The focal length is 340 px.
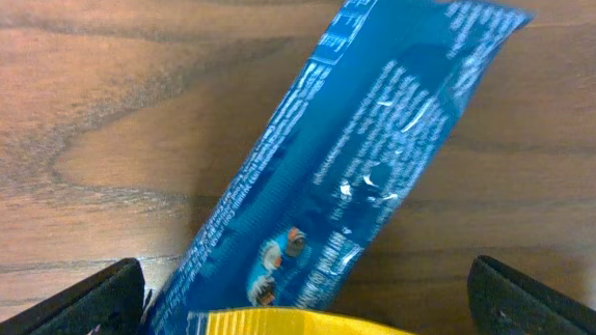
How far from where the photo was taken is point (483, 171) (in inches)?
4.99

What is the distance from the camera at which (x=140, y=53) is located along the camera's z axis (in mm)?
119

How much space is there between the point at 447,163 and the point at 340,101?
62mm

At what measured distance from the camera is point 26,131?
0.118m

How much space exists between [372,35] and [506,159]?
0.253ft

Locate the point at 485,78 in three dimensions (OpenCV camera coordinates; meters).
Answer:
(0.071, -0.034, 0.126)

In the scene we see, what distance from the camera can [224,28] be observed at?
0.121 metres

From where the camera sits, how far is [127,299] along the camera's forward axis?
9.0 cm

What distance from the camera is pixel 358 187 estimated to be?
3.32 inches

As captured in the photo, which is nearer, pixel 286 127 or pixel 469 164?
pixel 286 127

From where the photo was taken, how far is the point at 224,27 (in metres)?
0.121

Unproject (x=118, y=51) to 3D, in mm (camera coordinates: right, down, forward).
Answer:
(-64, -41, 119)

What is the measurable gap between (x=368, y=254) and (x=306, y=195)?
0.181 ft

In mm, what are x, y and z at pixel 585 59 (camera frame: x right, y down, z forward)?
(112, -42, 128)

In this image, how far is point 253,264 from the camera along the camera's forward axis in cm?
8.1

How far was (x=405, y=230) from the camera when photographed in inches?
4.94

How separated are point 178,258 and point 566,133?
154 millimetres

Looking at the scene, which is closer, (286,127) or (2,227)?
(286,127)

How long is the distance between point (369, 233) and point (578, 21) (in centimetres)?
12.5

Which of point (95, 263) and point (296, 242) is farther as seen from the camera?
point (95, 263)

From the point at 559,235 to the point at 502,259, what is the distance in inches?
0.98
